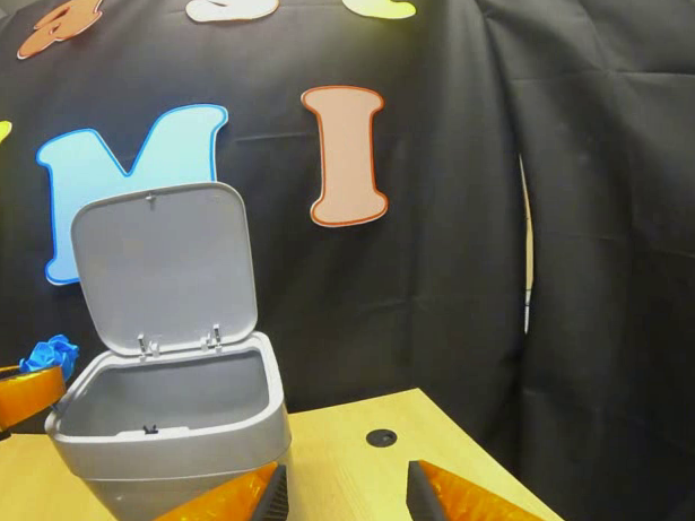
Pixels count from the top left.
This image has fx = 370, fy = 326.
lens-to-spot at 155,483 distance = 19.4 cm
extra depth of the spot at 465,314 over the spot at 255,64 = 14.8 cm
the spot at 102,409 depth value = 28.8 cm
